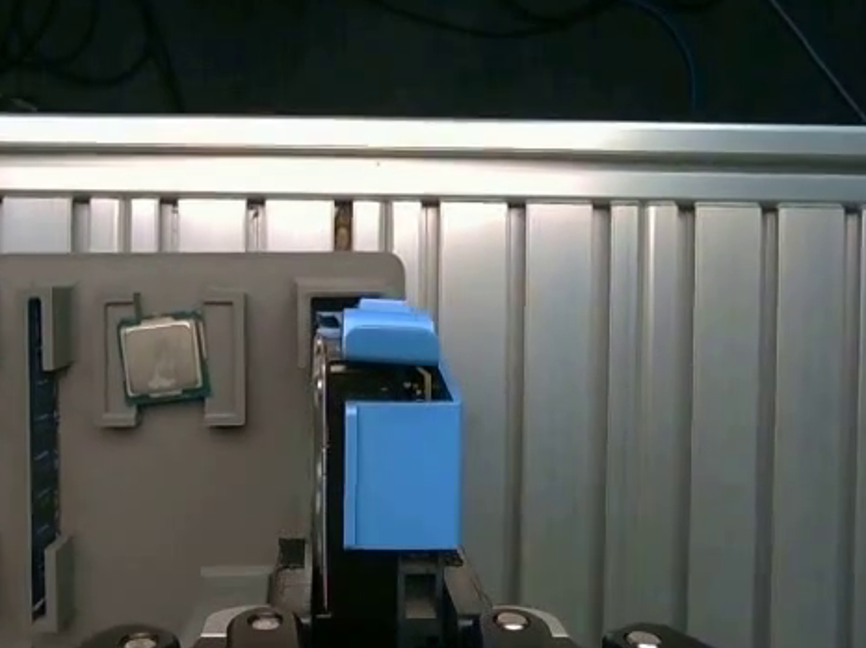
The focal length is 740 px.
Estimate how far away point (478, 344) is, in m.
0.340
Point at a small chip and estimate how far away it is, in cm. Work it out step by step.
Location: (162, 349)
Endpoints: (159, 318), (167, 399)
Size in the image = sqrt((167 - 159)^2 + (399 - 318)^2) = 81 px
Physical size ≈ 3.5 cm
Depth = focal length * physical size / size in the image = 740 * 3.5 / 81 = 32.0 cm
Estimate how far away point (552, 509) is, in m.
0.341
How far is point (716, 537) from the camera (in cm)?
34.2
